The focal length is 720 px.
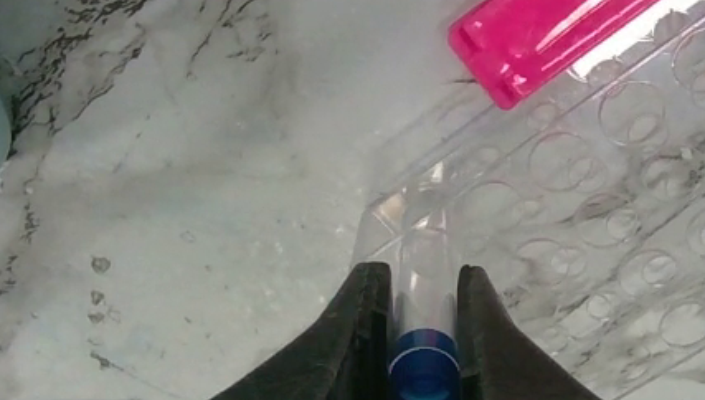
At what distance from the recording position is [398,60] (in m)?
0.184

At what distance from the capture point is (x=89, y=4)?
0.614ft

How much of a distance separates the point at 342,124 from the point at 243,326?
0.074 m

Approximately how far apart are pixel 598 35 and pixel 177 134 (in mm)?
113

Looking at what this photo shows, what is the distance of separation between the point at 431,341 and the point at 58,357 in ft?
0.528

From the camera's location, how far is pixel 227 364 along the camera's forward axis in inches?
9.19

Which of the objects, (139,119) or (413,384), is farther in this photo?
(139,119)

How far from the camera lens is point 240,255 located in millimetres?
215

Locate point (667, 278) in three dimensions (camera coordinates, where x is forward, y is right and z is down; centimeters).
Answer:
(20.3, 9.4, 2.3)

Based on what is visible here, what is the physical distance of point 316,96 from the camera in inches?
7.52

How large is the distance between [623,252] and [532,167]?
3.9cm

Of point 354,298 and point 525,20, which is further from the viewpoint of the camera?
point 525,20

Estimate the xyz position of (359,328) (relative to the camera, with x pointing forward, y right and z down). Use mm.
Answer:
(107, 1, 19)

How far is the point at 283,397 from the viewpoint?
83mm

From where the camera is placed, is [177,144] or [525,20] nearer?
[525,20]

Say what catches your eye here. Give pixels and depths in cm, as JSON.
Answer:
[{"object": "blue cap", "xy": [425, 372], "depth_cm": 11.5}]

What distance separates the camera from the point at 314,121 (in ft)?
0.636

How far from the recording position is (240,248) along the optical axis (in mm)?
214
